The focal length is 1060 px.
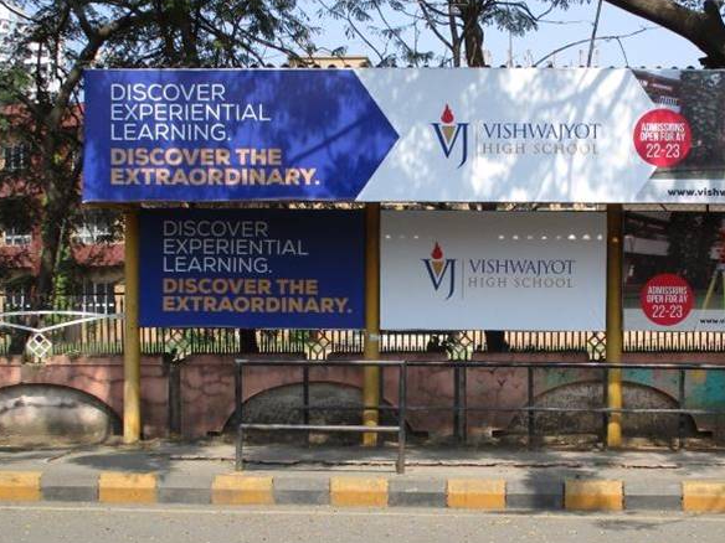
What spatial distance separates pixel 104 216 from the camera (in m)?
17.4

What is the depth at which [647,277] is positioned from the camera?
1101cm

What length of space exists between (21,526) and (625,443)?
6153 mm

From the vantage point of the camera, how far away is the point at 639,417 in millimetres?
11241

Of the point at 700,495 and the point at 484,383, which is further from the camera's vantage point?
the point at 484,383

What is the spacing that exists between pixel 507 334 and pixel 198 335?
340 centimetres

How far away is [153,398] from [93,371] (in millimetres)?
741

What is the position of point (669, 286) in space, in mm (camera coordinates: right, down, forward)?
(3223, 156, 10954)

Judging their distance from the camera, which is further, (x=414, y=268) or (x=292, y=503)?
(x=414, y=268)

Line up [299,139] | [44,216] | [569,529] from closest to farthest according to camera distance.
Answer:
[569,529]
[299,139]
[44,216]

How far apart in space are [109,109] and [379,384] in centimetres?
390

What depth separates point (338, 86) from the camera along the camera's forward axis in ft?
35.5

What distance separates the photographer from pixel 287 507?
920 cm

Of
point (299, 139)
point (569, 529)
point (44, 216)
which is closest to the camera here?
point (569, 529)

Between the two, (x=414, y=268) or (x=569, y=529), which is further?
(x=414, y=268)

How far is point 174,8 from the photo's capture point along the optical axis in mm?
14793

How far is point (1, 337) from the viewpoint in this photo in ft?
40.3

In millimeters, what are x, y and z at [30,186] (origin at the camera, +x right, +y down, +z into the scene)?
(-5267, -1335, 17755)

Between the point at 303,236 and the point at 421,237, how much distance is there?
49.6 inches

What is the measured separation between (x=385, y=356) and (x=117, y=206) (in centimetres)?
331

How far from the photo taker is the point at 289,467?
33.4ft

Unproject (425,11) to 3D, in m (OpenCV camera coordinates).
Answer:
(1.02, -4.14, 17.26)

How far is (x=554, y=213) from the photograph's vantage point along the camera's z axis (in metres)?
11.1
